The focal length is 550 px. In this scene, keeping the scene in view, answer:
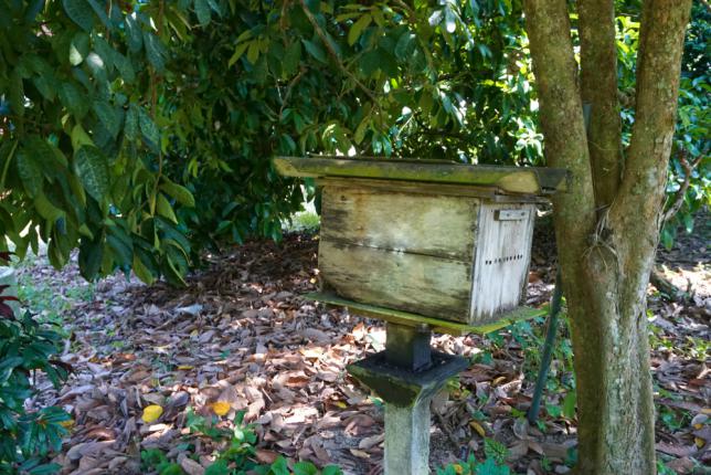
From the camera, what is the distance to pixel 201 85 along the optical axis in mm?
3408

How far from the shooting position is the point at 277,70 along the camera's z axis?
2.20 m

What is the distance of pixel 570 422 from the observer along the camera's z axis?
2.61 m

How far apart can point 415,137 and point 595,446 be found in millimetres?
3101

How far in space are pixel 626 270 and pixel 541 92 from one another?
0.70 m

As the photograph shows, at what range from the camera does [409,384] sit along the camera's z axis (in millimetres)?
1559

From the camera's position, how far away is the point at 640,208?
1.93 meters

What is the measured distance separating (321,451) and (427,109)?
5.06ft

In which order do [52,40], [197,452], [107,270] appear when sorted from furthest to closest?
[197,452]
[107,270]
[52,40]

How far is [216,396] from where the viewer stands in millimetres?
2855

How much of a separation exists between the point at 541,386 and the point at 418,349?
111 centimetres

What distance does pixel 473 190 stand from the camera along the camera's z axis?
1.35m

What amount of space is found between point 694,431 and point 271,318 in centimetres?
268

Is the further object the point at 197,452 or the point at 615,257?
the point at 197,452

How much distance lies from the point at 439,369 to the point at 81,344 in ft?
10.5

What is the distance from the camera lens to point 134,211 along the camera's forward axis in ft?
5.75

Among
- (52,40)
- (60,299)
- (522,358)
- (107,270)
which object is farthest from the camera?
(60,299)

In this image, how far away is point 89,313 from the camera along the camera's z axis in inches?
183

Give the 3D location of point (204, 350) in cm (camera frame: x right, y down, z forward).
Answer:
(-99, 74, 362)

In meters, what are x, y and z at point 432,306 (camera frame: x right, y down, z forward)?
(0.21, 0.19, 1.48)

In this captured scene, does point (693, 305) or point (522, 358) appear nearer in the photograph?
point (522, 358)

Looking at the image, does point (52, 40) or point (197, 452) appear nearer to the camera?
point (52, 40)

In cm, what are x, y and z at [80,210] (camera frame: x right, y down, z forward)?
(-66, -7, 133)
